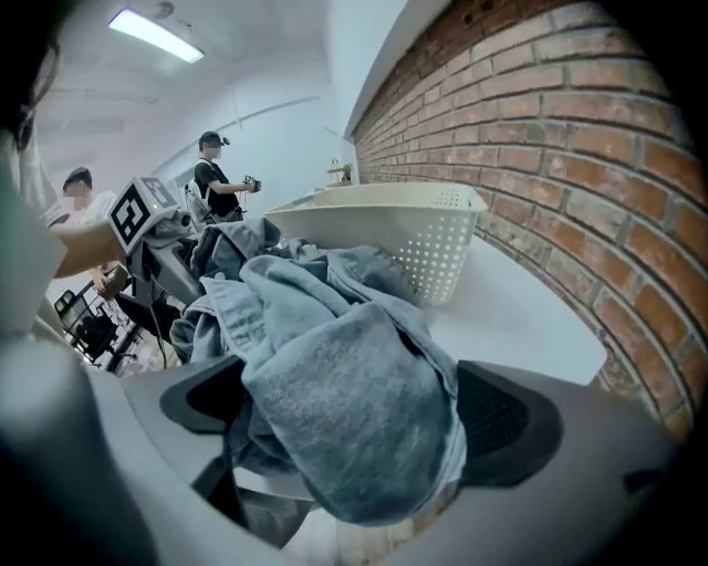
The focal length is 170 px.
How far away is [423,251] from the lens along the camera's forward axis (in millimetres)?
190

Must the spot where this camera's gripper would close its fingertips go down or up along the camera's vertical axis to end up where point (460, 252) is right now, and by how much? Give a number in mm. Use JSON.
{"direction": "up", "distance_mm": 88}

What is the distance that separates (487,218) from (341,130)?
92.41 inches

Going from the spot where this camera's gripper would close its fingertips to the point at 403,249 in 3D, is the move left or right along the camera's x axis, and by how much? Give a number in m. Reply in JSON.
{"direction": "right", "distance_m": 0.079}

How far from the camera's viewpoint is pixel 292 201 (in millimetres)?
359

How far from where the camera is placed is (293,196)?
2.492 meters

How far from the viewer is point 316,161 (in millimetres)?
2188

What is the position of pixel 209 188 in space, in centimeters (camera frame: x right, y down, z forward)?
(-116.8, -81.5, 107.5)

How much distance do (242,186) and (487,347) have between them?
1.820 m

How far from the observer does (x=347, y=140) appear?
1940 mm

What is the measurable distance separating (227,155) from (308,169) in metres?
1.380

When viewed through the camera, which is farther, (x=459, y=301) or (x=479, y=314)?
(x=459, y=301)

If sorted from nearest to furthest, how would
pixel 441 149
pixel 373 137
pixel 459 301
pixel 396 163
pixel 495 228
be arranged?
pixel 459 301, pixel 495 228, pixel 441 149, pixel 396 163, pixel 373 137

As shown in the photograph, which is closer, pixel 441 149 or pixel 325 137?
pixel 441 149

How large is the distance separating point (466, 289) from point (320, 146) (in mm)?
2784

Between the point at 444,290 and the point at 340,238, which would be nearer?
the point at 444,290

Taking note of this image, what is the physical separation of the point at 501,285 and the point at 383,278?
0.235 meters

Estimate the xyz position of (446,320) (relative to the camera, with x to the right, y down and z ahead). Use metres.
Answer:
(0.140, 0.051, 0.210)

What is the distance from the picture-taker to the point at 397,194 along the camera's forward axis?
1.181 ft

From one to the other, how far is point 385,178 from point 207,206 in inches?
59.59

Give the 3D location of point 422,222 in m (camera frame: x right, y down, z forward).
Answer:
(0.082, -0.066, 0.166)

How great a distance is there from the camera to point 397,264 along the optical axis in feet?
0.700

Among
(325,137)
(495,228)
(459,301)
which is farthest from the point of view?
(325,137)

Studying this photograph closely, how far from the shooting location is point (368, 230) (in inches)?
8.22

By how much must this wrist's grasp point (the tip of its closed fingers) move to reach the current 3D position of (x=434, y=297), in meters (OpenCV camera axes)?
(0.136, -0.032, 0.121)

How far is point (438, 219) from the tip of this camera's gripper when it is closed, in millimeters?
165

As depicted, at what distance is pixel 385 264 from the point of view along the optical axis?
203 millimetres
